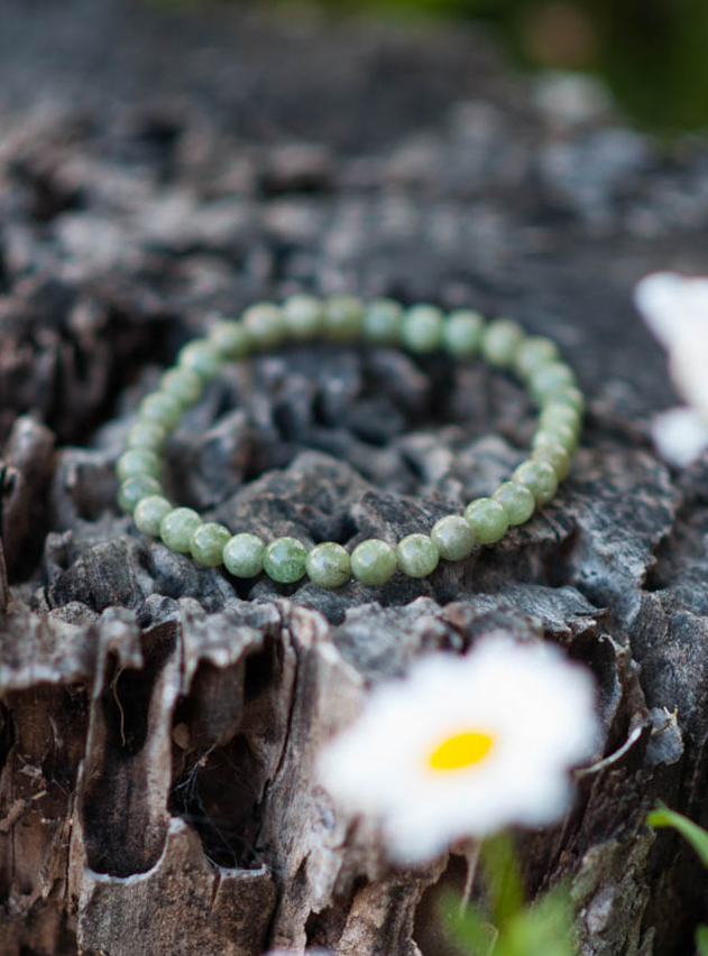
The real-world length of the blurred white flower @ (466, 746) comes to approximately 3.4 cm.
